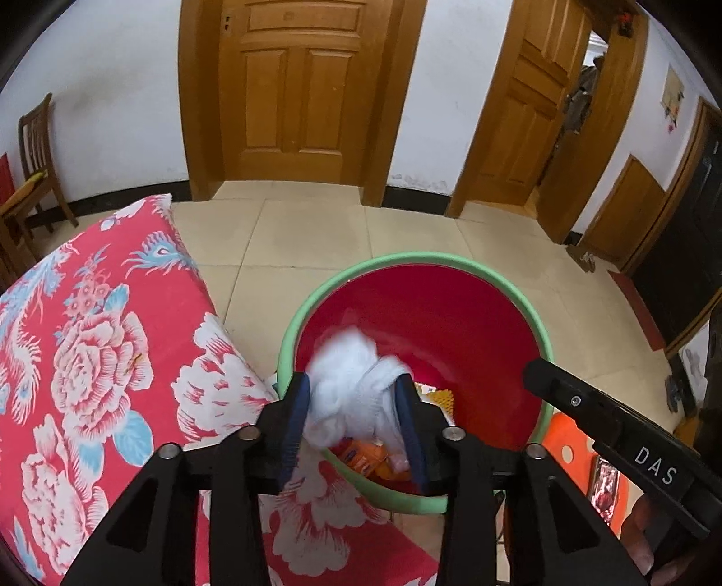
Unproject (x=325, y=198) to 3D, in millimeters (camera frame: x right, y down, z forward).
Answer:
(-149, -553, 1322)

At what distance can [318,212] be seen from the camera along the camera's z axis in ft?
4.07

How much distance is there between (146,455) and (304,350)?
0.16 meters

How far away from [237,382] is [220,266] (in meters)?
0.93

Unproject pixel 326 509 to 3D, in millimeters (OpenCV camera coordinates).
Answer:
(-15, 107, 120)

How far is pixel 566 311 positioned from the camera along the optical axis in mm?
1104

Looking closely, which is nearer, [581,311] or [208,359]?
[208,359]

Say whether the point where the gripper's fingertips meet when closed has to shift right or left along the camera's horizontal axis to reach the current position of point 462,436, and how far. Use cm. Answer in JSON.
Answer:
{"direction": "right", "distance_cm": 3.3}

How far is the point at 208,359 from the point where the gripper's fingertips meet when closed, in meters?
0.10

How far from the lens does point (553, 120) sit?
115.0cm

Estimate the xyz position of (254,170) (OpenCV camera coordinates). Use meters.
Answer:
(-0.547, -0.751, 1.315)

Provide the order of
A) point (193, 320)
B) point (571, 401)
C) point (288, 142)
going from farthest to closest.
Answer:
point (288, 142) > point (193, 320) > point (571, 401)

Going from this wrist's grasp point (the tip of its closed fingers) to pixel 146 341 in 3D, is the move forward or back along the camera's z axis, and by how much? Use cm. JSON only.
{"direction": "forward", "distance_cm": 3.1}

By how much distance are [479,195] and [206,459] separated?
188.8 centimetres

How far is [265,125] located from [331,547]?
1.53 m

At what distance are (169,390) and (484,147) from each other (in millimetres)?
1430

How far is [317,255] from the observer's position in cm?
105.6

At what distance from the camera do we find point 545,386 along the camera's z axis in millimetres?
117

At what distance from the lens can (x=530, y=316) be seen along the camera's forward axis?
0.24m

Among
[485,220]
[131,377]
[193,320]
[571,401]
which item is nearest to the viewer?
[571,401]

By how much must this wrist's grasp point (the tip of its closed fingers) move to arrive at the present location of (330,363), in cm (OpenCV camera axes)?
(-1.1, -0.9, -0.1)

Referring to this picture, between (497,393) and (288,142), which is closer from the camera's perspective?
(497,393)

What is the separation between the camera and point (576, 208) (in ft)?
4.30

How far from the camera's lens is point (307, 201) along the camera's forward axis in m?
1.28

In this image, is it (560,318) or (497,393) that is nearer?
(497,393)

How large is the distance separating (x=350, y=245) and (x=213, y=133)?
0.92 metres

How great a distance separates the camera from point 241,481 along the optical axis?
56mm
